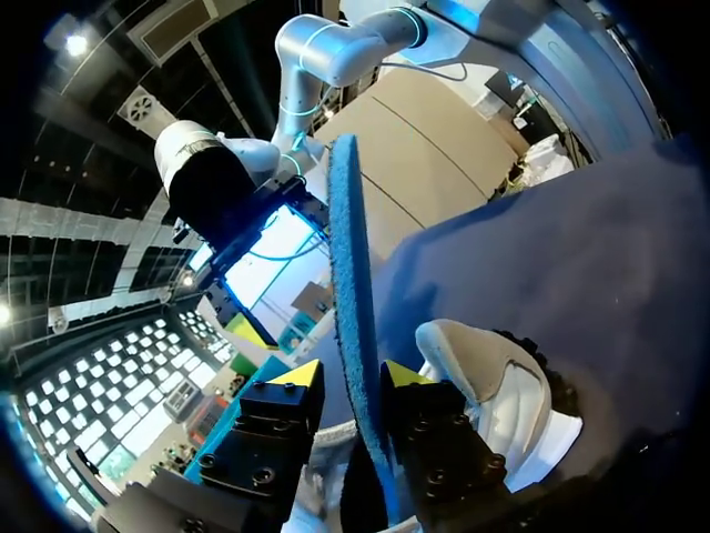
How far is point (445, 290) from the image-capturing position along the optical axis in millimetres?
375

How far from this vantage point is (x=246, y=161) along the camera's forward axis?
0.294 meters

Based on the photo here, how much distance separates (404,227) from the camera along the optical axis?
2.158 meters

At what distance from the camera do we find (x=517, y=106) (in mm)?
1462

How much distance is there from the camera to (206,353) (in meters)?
6.456

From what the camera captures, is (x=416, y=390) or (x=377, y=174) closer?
(x=416, y=390)

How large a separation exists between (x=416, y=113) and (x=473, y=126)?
718 mm

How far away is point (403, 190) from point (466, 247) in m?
1.884

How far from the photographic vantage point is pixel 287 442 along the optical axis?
6.1 centimetres

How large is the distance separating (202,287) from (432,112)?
2755 mm

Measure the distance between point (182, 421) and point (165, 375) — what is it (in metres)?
5.067

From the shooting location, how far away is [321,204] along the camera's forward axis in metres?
0.185

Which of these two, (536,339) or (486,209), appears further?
(486,209)

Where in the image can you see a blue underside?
(346, 254)

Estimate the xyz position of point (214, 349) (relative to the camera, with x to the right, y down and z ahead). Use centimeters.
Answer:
(-463.6, 258.3, 658.6)

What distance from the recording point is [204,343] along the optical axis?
6.568m

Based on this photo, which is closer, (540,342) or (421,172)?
(540,342)

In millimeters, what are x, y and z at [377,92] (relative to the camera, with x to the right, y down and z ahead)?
(263, -1909, 1957)
